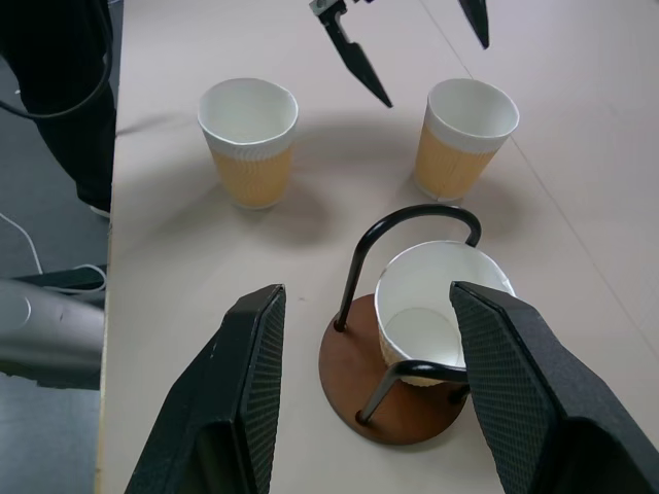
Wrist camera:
the point at (411, 445) depth estimate (centimetres) ... 26.4
the point at (485, 270) range from camera (centimetres) ... 21.7
the point at (463, 199) camera distance (centimetres) ... 38.5
the point at (510, 371) to the point at (463, 199) straight line (centimetres) ... 33.6
closer to viewer the point at (338, 412) vs the point at (510, 371) ... point at (510, 371)
